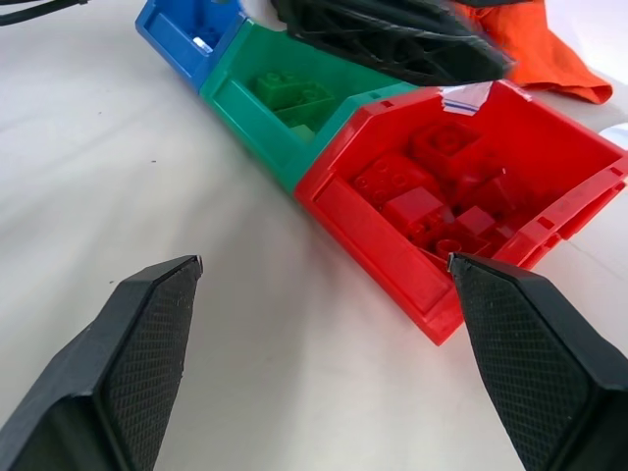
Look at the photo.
Between the spot at pixel (519,354) and the spot at pixel (436,141), the greater distance from the camera belongs to the spot at pixel (436,141).
The range from the camera to the spot at pixel (605,178) is 21.4 cm.
By my estimate, the spot at pixel (552,130) is 26.5 cm from the camera.
